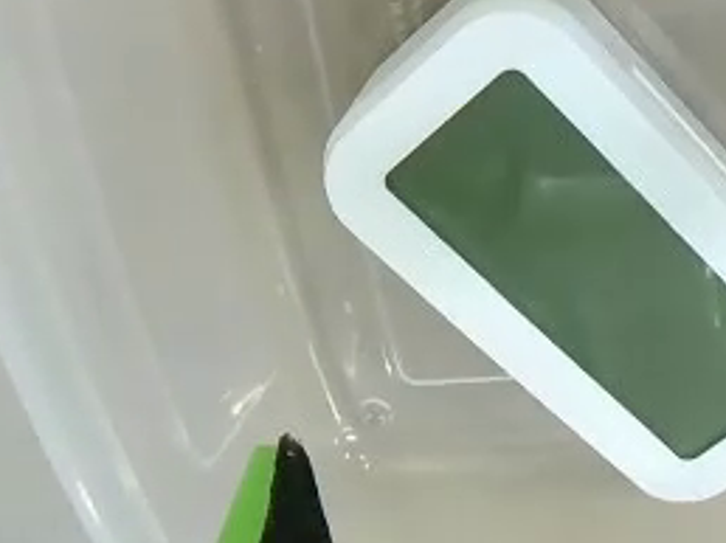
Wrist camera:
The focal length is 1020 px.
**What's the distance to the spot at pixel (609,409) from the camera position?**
24.5 centimetres, roughly.

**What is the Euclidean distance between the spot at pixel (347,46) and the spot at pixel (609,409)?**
It's about 11.4 centimetres.

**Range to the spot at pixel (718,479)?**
About 25.1 centimetres.

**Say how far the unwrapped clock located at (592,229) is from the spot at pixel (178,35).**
Straight line: 11.5 centimetres.

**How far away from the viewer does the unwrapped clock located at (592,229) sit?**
Looks like 22.1 centimetres.

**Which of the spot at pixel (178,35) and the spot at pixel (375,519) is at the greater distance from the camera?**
The spot at pixel (375,519) is more distant.

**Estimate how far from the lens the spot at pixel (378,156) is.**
Roughly 22.2 centimetres.

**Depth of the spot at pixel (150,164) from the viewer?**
The camera is 24.2 centimetres from the spot at pixel (150,164).

